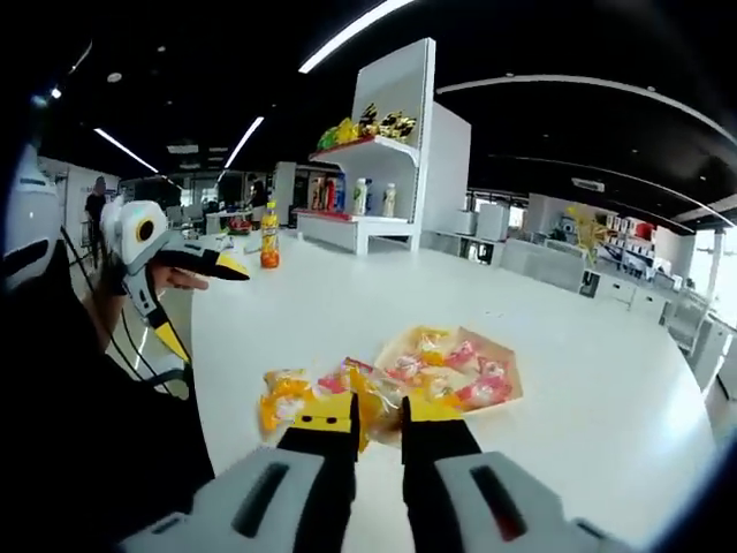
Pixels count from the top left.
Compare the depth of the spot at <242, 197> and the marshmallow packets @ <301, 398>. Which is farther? The spot at <242, 197>, it's more distant.
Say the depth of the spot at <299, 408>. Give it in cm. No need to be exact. 22 centimetres, roughly.
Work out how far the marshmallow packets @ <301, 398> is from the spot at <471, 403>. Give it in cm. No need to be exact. ~19 centimetres
